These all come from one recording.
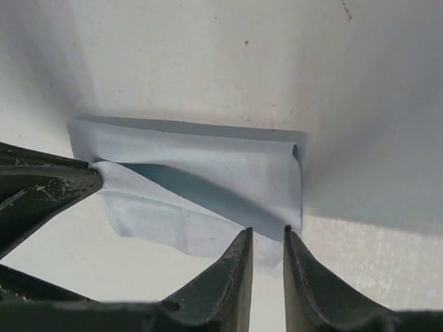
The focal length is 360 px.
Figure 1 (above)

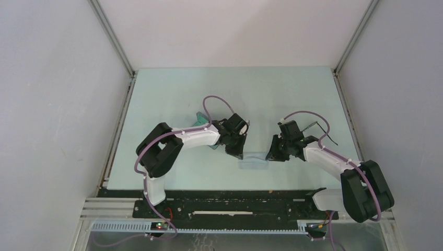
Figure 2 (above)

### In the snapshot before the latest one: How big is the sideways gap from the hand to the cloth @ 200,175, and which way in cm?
3.3 left

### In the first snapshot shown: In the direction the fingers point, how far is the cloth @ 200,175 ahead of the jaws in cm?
3.8

